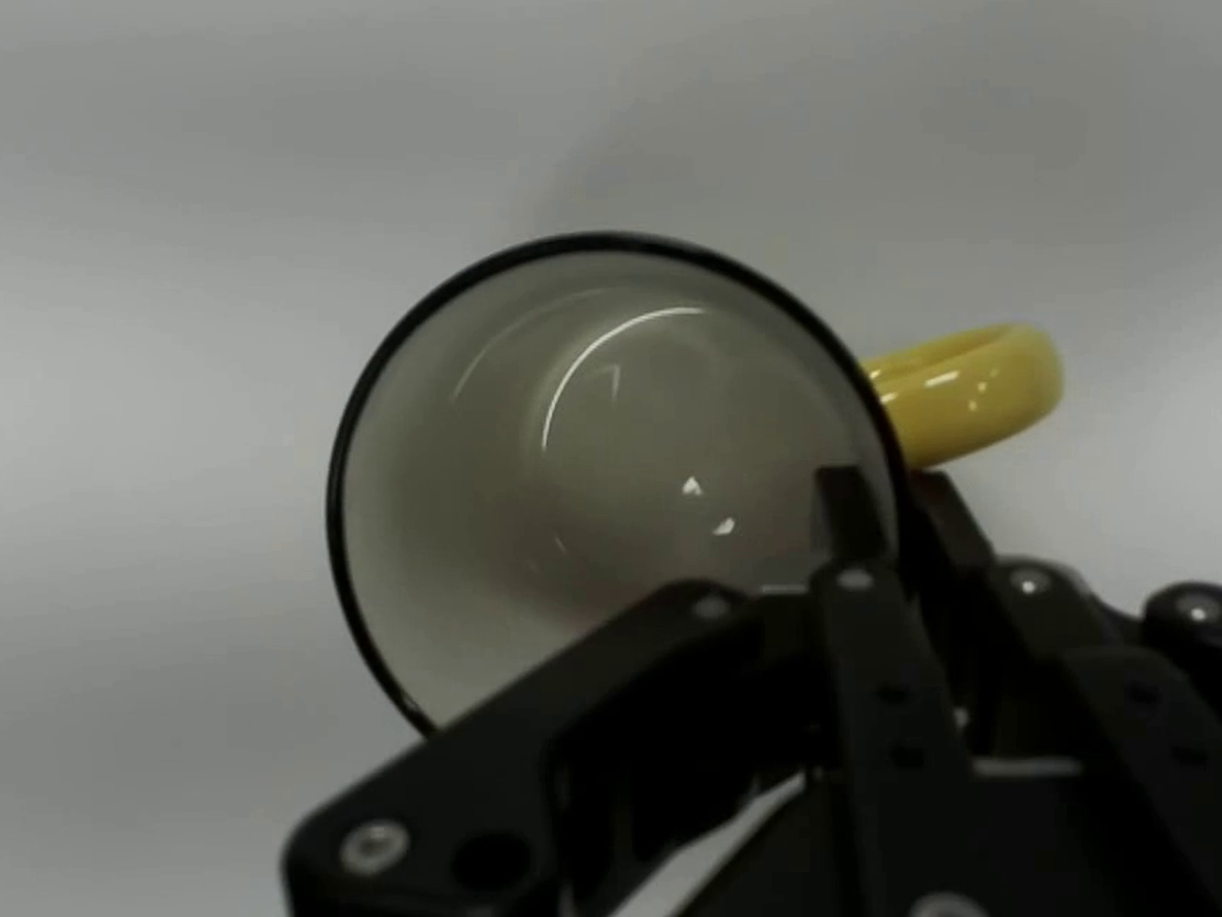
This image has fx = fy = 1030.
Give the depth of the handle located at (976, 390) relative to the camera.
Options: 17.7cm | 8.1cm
17.7cm
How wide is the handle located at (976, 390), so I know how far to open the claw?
2.1cm.
